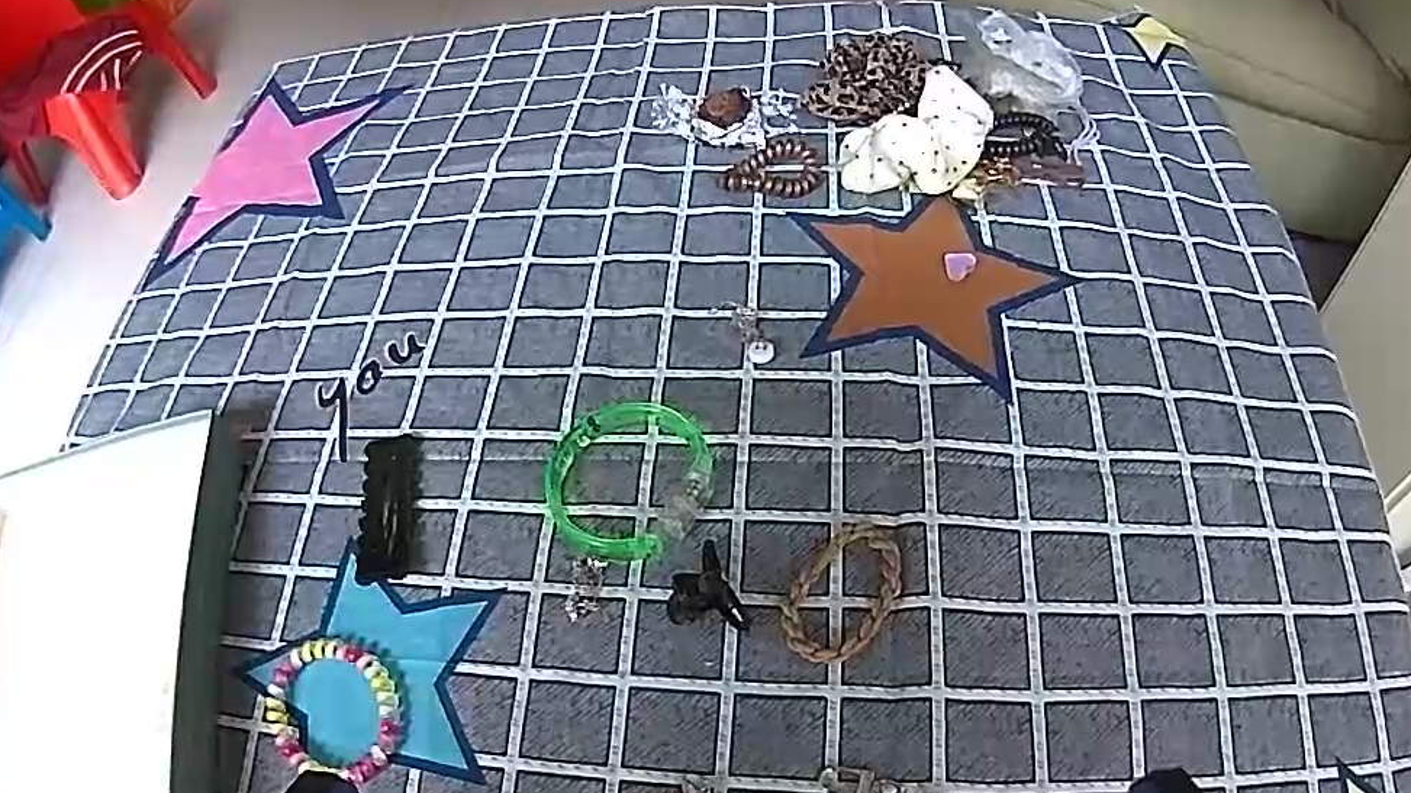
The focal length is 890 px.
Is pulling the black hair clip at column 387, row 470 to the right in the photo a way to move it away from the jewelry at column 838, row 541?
No.
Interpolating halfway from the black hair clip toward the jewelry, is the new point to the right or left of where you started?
Right.
